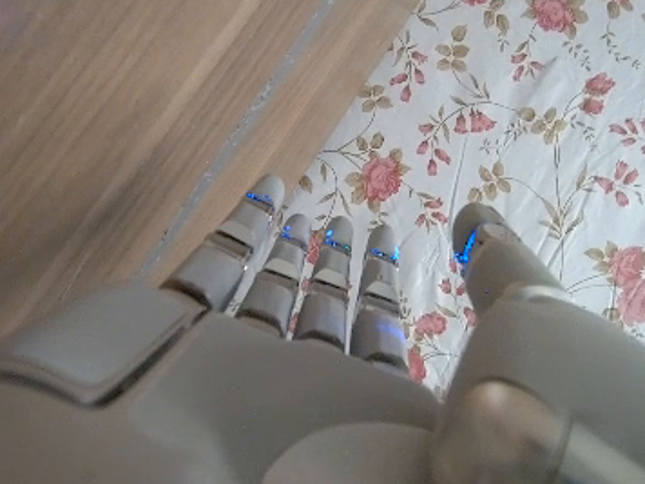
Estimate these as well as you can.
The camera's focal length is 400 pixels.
Operator: Does the spot at pixel [421, 240] lie beyond 16in of the camera? Return a boolean.
Robot: true
Operator: Along the viewing direction, how far away is the spot at pixel [616, 162], in inches?
Robot: 21.6in
Operator: I'd like the distance from the camera to the spot at pixel [444, 35]. Give it in inches.
Robot: 22.4in
Operator: How much is the distance from the spot at pixel [9, 69] to the spot at pixel [616, 162], in inches?
Robot: 26.1in
Operator: How far does the spot at pixel [453, 111] lie from the point of view of this shot, in inches?
Robot: 22.1in
Operator: The spot at pixel [609, 69] or the spot at pixel [9, 69], which one's closer?
Robot: the spot at pixel [9, 69]
Operator: Could you estimate how far the spot at pixel [357, 138] is from the camera, in inches?
Robot: 22.1in
